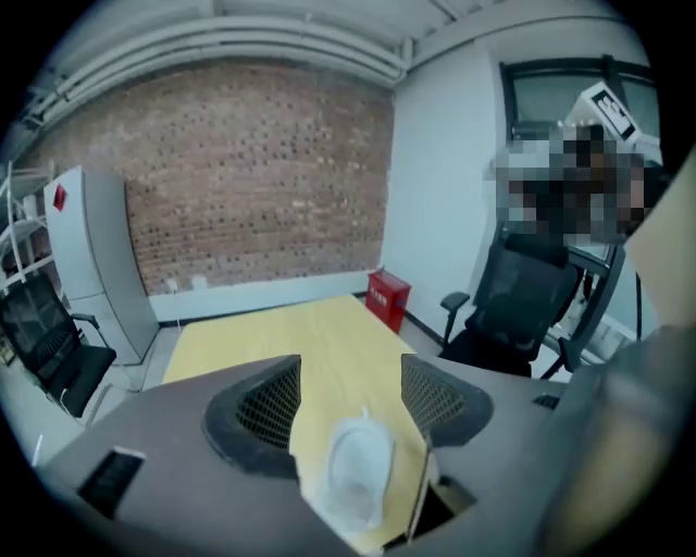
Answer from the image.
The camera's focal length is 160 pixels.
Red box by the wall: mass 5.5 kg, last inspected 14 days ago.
Need depth of the surface at (305, 336) from the camera. I need it in centimetres. Just the number. Answer: 40.8
How far would I have to move to get from the surface at (389, 252) to the tabletop located at (295, 338) in a straight line in centimetres? Just the number. Answer: 164.5
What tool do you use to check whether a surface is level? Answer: A spirit level.
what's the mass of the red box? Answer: 5.5 kg
What's the distance to the tabletop located at (295, 338) from the camera position in centimetres? Just the number. Answer: 39.7
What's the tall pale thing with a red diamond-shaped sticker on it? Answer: It's a tall cabinet.
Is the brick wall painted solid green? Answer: No, it's bare brownish brick.
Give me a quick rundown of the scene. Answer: A gripper is over a yellow table with a pale, translucent-looking item between its jaws. Behind it there's a brick wall, a tall pale cabinet, a red box on the floor and black office chairs on both sides. Part of the right side is pixelated.
